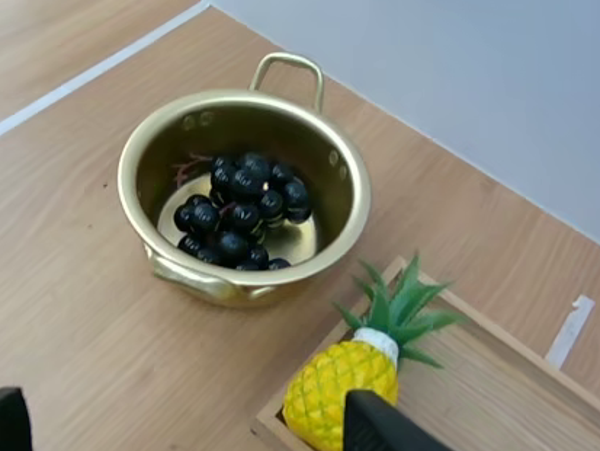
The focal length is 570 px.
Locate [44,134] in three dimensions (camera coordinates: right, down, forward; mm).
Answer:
(-212, -76, 457)

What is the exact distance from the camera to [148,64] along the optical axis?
528 millimetres

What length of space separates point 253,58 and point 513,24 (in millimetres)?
237

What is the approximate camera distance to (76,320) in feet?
1.205

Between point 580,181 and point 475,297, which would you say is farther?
point 580,181

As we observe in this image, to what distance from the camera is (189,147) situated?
426 millimetres

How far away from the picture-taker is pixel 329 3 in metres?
0.508

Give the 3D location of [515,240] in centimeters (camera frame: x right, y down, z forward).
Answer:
(17.3, 1.3, 47.4)

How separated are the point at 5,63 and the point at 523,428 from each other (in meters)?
0.514

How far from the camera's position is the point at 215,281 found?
29.9cm

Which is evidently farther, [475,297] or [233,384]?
[475,297]

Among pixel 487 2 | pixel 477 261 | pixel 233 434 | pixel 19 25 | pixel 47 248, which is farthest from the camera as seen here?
pixel 19 25

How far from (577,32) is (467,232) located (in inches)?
6.28

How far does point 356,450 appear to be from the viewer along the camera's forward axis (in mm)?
105

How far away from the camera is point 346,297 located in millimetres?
415

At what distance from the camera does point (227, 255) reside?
1.213 feet

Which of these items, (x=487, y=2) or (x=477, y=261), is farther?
(x=477, y=261)

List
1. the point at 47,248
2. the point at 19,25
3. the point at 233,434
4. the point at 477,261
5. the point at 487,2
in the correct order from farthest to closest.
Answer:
the point at 19,25 > the point at 477,261 > the point at 487,2 > the point at 47,248 > the point at 233,434

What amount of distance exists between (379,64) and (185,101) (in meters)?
0.193

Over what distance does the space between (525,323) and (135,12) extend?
1.514 feet

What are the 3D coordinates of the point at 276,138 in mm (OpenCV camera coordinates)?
(-18, -65, 436)

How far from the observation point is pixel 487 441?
1.181 feet

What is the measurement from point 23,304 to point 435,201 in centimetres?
33.0
